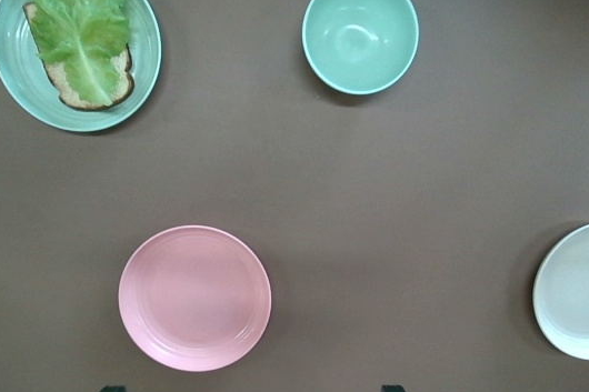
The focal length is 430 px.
Edge to edge, the pink plate seen at [193, 291] spans 0.198 m.
Looking through the camera, the pink plate seen at [193, 291] is about 0.585 m away.
distance from the blue plate seen at [20, 69] to the pink plate seen at [193, 291] is roughly 0.351 m
